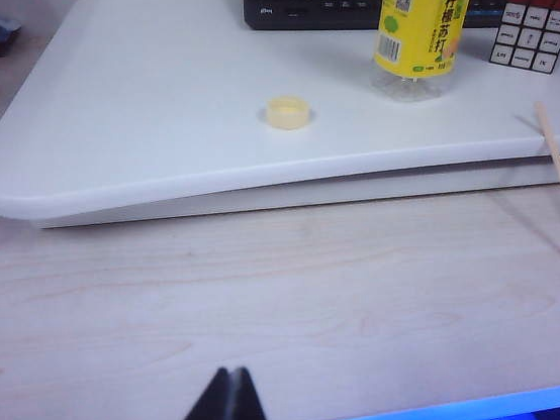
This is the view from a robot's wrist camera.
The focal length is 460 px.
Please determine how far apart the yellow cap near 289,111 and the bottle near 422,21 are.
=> About 11.8 cm.
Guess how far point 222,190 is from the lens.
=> About 29.3 cm.
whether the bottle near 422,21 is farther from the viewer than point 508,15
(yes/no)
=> No.
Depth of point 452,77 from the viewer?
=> About 41.6 cm.
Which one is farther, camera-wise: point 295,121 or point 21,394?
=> Point 295,121.
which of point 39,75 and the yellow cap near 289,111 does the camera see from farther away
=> Point 39,75.
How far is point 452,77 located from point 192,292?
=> About 30.2 cm.
